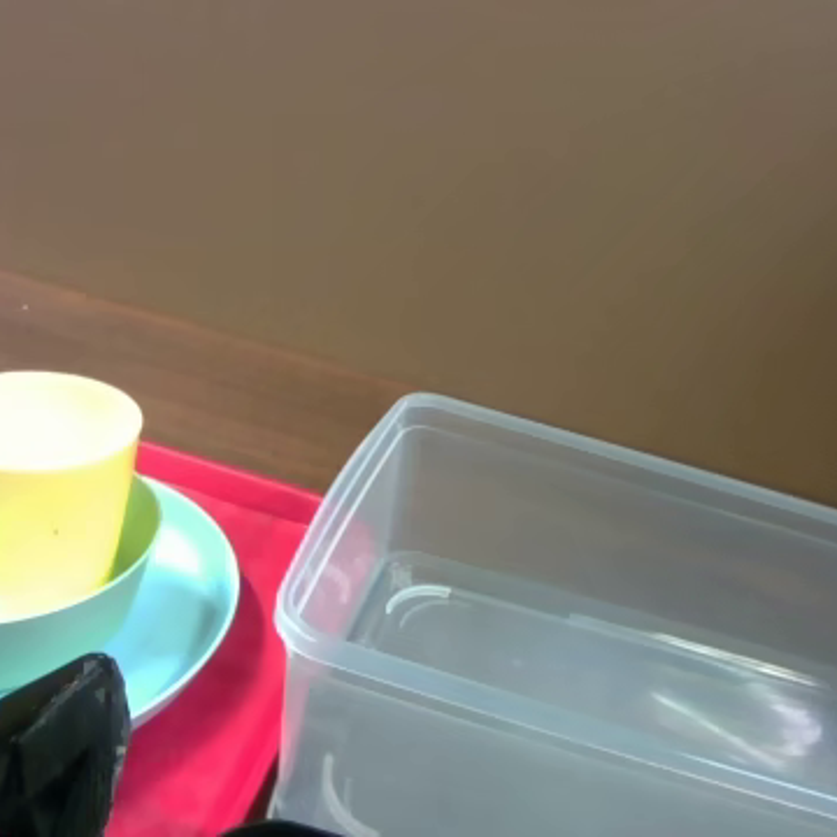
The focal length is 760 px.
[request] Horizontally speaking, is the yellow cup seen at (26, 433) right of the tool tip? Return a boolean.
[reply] false
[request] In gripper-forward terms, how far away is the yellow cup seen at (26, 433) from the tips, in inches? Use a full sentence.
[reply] Only counting the approach direction, the yellow cup seen at (26, 433) is forward of the fingertip plane by 7.0in.
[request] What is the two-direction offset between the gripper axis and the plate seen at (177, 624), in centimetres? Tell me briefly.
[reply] The gripper should go 13.3cm left and 14.2cm down.
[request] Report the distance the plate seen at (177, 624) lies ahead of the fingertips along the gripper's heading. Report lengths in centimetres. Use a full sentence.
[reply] The fingertips would come level with the plate seen at (177, 624) after a forward move of 18.2cm.
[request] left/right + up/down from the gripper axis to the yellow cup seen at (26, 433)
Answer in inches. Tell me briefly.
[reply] Shift 6.8in left and 2.0in down.
